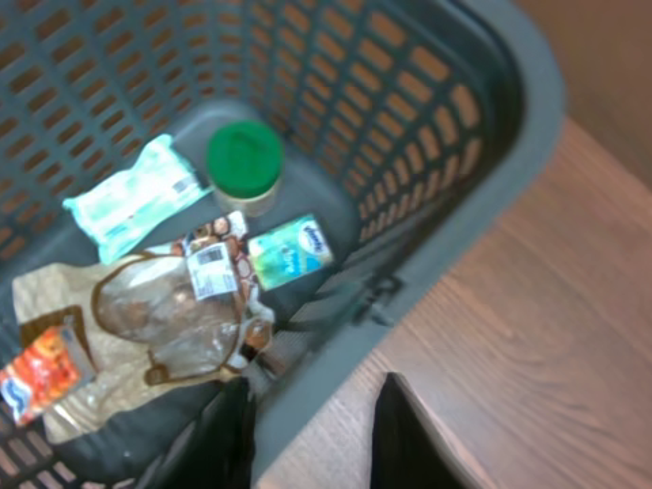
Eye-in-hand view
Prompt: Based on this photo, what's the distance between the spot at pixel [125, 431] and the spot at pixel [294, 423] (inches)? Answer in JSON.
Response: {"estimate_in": 11.1}

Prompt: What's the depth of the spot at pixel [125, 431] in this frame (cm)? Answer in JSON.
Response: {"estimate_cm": 38.2}

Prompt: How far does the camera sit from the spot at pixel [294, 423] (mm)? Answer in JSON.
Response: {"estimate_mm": 177}

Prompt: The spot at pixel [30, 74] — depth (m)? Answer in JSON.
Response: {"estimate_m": 0.283}

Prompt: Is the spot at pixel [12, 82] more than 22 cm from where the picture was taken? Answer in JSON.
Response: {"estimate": true}

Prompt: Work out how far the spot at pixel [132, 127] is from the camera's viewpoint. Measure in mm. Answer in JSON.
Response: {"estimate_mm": 402}

